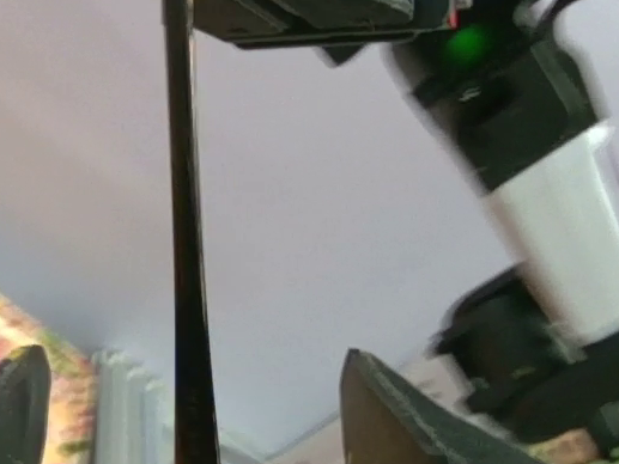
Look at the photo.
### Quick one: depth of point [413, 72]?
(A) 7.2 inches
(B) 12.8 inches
(B)

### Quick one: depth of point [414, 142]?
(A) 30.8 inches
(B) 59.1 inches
(A)

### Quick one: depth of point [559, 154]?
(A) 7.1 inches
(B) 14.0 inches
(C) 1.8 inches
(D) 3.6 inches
(B)

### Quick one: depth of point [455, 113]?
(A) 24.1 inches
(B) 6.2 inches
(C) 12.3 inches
(C)

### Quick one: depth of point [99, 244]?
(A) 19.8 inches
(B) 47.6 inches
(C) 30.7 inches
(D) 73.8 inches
(C)

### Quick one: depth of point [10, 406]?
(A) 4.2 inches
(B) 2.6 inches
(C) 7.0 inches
(A)

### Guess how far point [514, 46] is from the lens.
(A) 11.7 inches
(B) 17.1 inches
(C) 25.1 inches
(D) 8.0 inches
(A)

